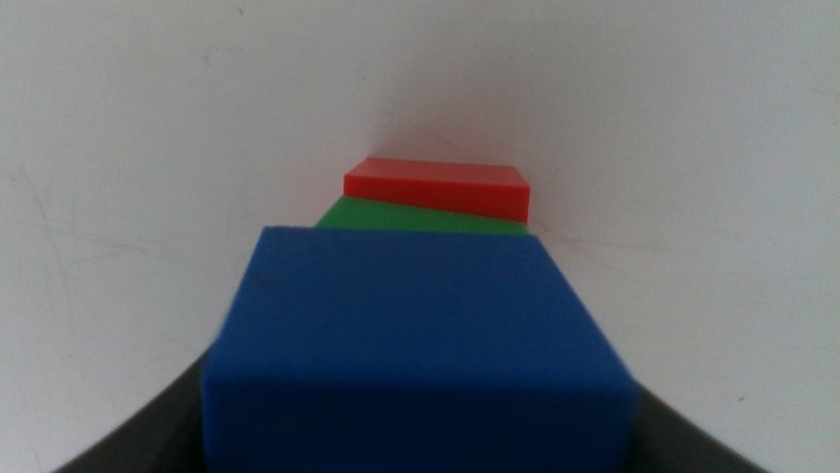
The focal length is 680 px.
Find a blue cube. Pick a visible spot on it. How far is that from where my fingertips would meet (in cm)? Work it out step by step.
Where the fingertips would meet: pixel (398, 389), depth ~ 11.9 cm
Blue cube: pixel (414, 362), depth ~ 10.0 cm
Ahead = object depth - fingertip depth = 10.0 - 11.9 = -1.9 cm
Right of the fingertips ~ 0.1 cm
Down from the fingertips ~ -0.9 cm
Distance = sqrt(ahead**2 + right**2 + down**2) = sqrt((-1.9)**2 + 0.1**2 + (-0.9)**2) = 2.1 cm
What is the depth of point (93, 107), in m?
0.249
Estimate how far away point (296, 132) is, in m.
0.242
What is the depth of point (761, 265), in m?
0.231
